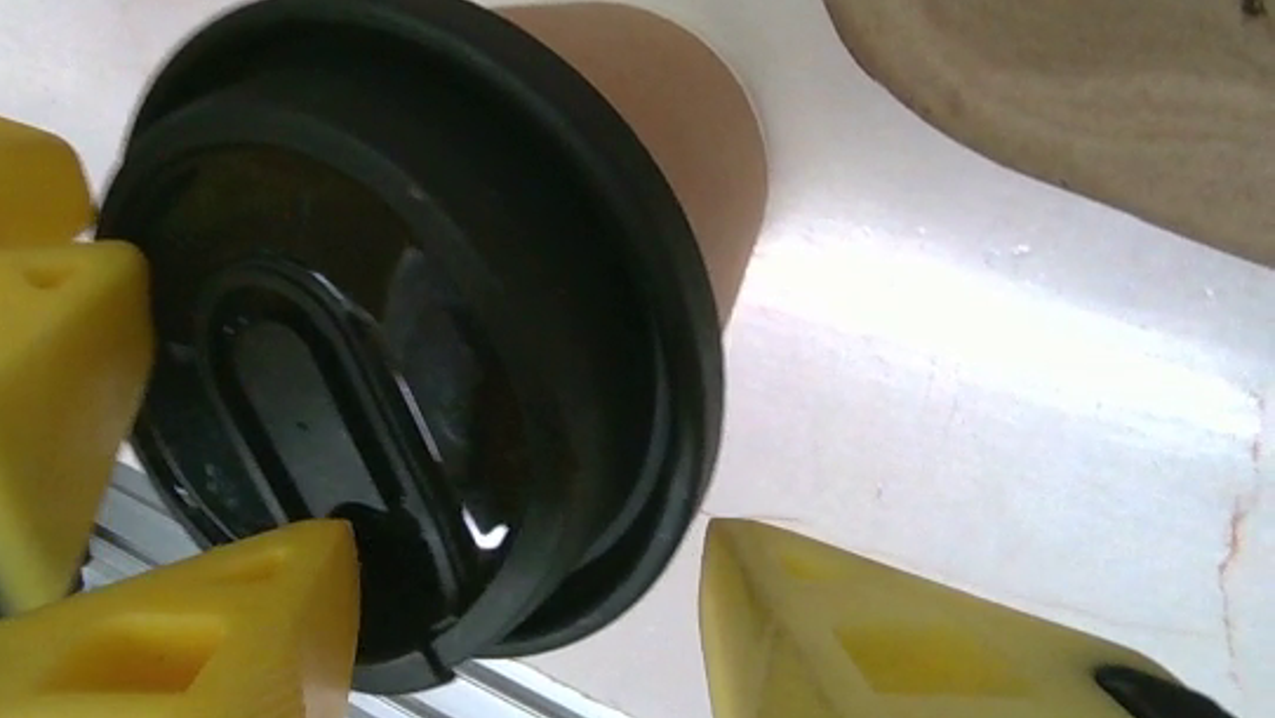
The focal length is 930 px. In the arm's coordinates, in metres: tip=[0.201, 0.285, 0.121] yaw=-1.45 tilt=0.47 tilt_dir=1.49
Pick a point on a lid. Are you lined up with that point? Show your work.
Lid: at (436, 311)
Going straight down, the gripper lands at: (537, 557)
Gap right in the image: about -0.012 m
Gap up in the image: about 0.025 m
Image right, in the arm's axes = (cos(yaw), sin(yaw)) = (cos(-1.45), sin(-1.45)) = (0.121, -0.993)
Image up, in the arm's axes = (-sin(yaw), cos(yaw)) = (0.993, 0.121)
Move = gap right * image right + gap up * image up = -0.012 * (0.121, -0.993) + 0.025 * (0.993, 0.121) = (0.023, 0.015) m
Target = tip + move = (0.201, 0.285) + (0.023, 0.015) = (0.224, 0.300) m
Distance to move = sqrt(0.023^2 + 0.015^2) = 0.027 m
Lined up (within 0.02 m)? 0.027 >= 0.02, so no
